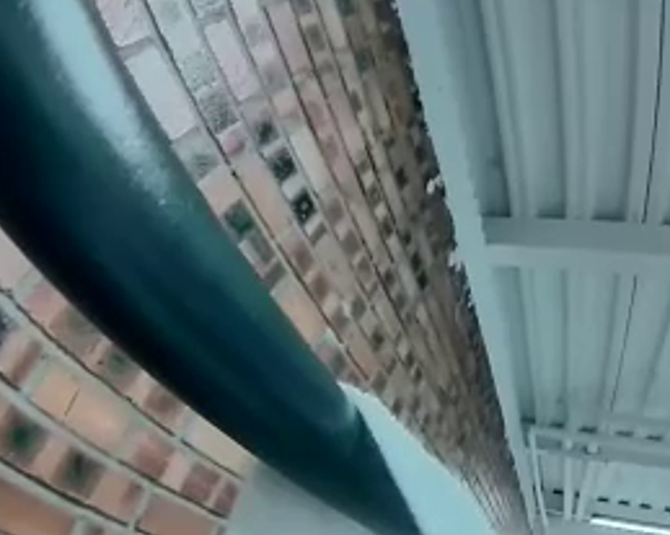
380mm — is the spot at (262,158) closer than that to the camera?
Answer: no
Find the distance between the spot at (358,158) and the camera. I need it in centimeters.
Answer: 78.0cm
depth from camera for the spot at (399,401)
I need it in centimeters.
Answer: 90.9cm
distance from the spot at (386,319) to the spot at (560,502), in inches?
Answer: 127.9in
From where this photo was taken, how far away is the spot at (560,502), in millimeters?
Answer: 2674mm
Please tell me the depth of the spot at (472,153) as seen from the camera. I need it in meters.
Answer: 1.462m
